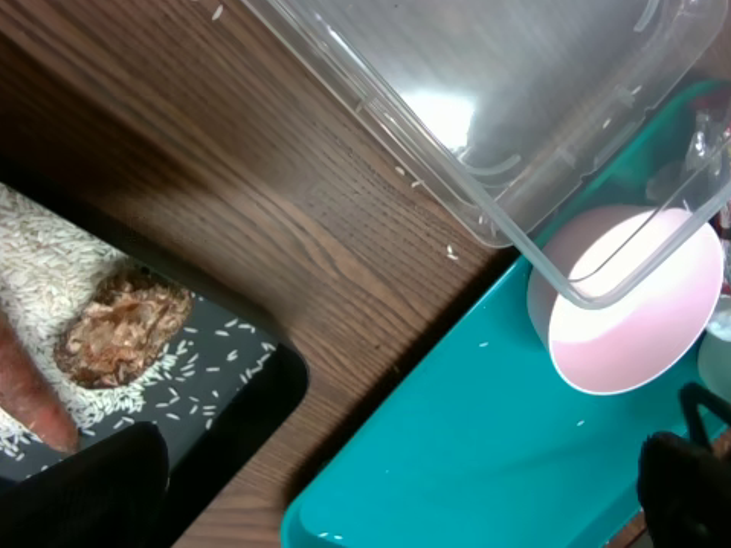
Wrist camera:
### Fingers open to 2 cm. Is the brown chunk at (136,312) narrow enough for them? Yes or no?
no

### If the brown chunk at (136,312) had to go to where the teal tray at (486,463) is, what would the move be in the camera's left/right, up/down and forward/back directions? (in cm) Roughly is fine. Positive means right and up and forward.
(18, -12, 15)

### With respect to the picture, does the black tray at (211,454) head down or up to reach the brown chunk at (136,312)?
up

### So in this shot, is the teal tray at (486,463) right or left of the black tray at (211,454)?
right

